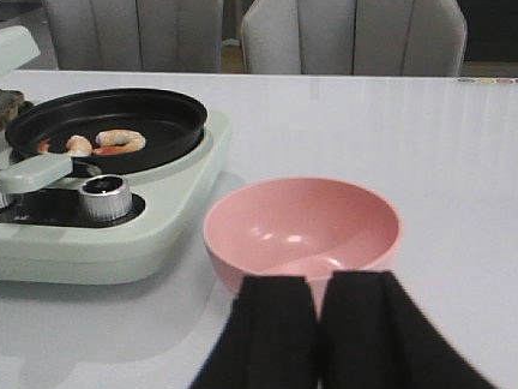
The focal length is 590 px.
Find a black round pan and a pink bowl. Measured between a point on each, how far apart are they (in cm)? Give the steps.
Black round pan: pixel (168, 117), depth ~ 56.8 cm
Pink bowl: pixel (309, 227), depth ~ 43.2 cm
Gap across the image ~ 16.2 cm
Depth gap = 56.8 - 43.2 = 13.6 cm
Distance = sqrt(gap across the image**2 + depth gap**2) = sqrt(16.2**2 + 13.6**2) = 21.2 cm
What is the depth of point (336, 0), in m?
1.32
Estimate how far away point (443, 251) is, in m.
0.47
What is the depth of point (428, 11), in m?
1.24
